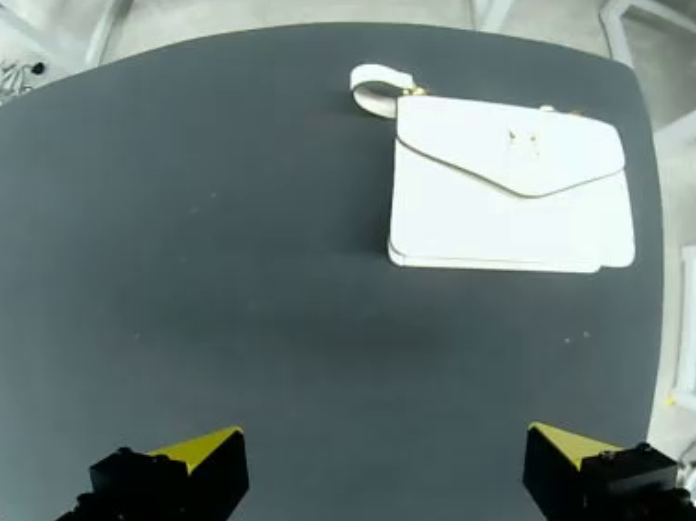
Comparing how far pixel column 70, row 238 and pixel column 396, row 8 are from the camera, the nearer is pixel column 70, row 238.
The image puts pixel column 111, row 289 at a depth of 34.9 cm.
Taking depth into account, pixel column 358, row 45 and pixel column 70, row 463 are 57.8 cm apart.
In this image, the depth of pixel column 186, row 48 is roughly 36.3 cm.
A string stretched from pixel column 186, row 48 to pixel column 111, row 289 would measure 27.1 cm.
